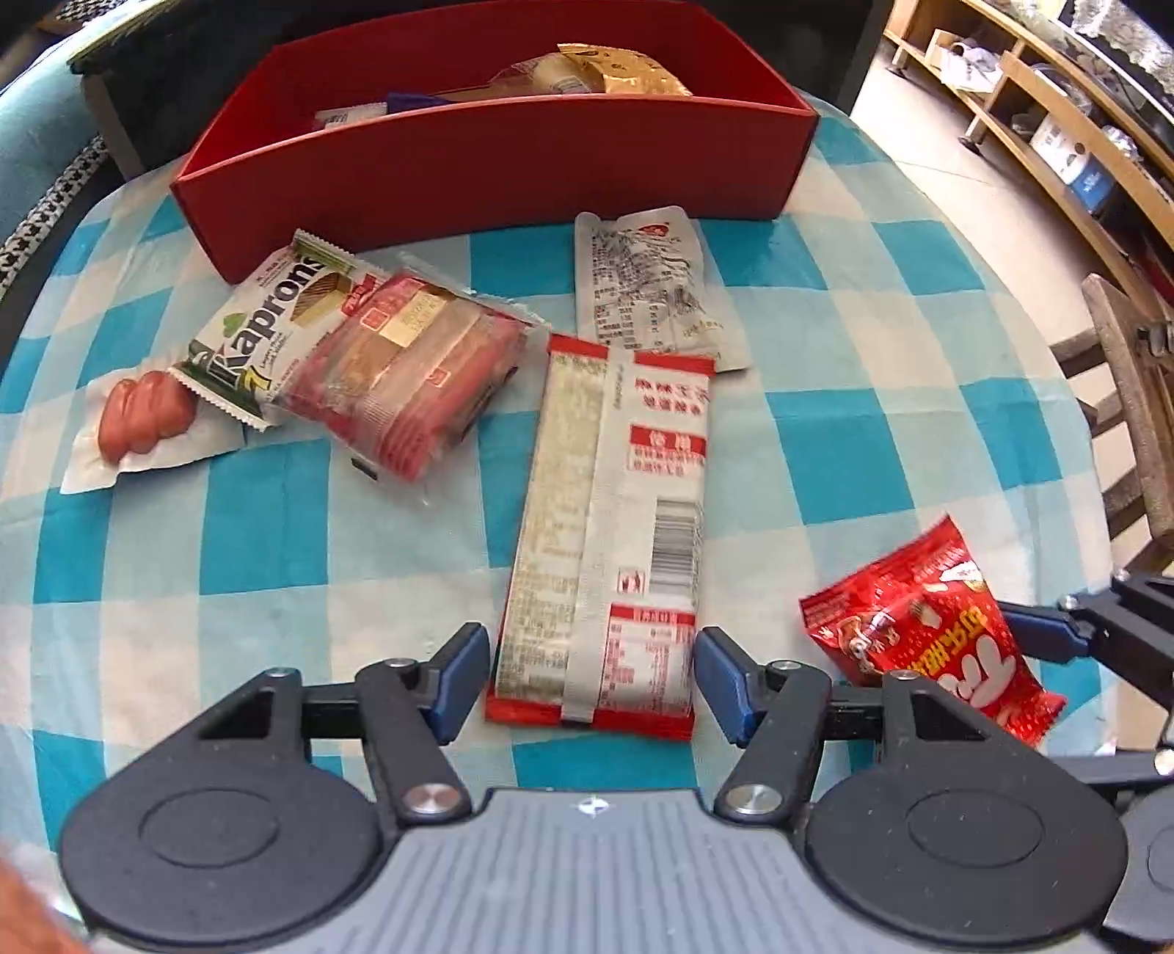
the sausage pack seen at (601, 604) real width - 5.6 cm
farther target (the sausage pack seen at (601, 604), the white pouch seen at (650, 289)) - the white pouch
